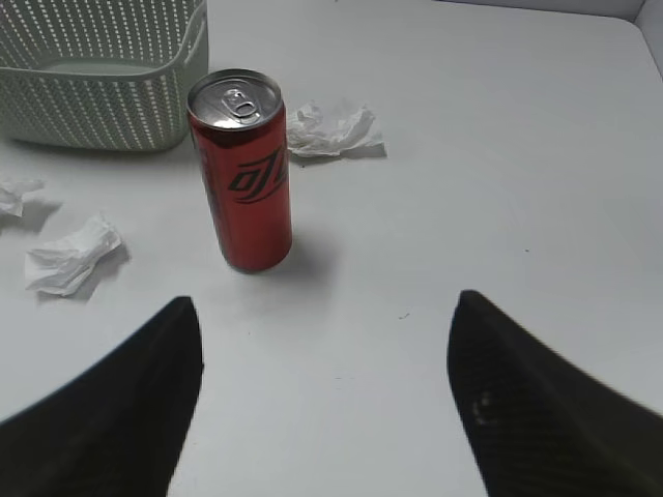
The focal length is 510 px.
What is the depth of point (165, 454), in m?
0.10
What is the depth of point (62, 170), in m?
0.45
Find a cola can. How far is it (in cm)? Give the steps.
Position in the image: (241, 176)
Endpoints: (203, 180), (287, 159)
Span in the image = sqrt((287 - 203)**2 + (180 - 159)**2) = 87 px
Physical span ~ 5.4 cm
Depth = focal length * physical span / span in the image = 510 * 5.4 / 87 = 31.7 cm
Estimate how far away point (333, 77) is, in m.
0.54
